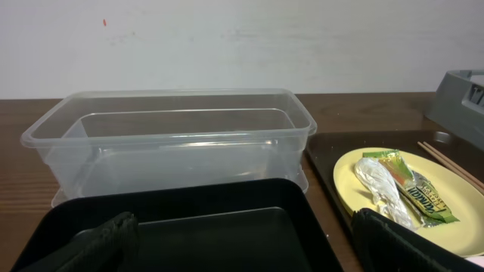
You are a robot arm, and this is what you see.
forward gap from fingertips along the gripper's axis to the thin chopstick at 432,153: 28.3 centimetres
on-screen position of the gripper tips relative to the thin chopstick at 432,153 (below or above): below
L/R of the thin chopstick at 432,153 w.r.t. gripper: right
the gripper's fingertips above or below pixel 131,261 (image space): above
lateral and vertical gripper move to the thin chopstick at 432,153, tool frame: right by 31.6 centimetres; down by 13.3 centimetres
